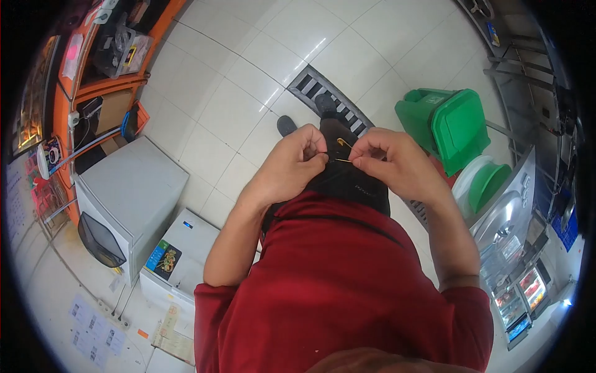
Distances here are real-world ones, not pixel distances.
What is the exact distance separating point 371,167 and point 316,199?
0.11m

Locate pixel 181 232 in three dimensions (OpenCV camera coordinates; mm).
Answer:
(-1015, 356, 1409)

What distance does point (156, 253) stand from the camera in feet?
3.62

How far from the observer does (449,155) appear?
0.72 m

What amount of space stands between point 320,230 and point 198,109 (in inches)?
52.53

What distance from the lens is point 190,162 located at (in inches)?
55.37

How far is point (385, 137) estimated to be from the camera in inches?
8.31

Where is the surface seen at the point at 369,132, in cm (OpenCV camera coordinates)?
(9.3, -7.7, 22.8)

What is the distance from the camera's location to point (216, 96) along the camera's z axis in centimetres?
112.0

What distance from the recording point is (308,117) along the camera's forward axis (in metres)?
1.17

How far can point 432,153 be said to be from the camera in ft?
2.65

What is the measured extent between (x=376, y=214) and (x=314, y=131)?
6.61 inches

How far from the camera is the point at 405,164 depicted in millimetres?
201

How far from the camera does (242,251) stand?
0.29m

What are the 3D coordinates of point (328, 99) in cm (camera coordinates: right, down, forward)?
(19.4, -58.8, 111.7)
